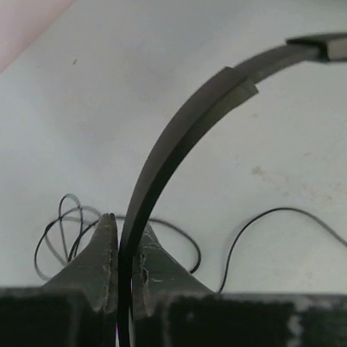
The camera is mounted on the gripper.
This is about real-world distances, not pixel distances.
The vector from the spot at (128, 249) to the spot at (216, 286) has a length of 33 cm.
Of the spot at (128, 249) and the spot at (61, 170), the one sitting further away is the spot at (61, 170).
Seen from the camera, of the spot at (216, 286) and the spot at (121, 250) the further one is the spot at (216, 286).
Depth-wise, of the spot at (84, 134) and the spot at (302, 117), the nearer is the spot at (302, 117).
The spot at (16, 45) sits 61 cm from the camera.
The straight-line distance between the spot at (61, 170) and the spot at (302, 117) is 32 cm.
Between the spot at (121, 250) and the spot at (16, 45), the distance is 61 cm.
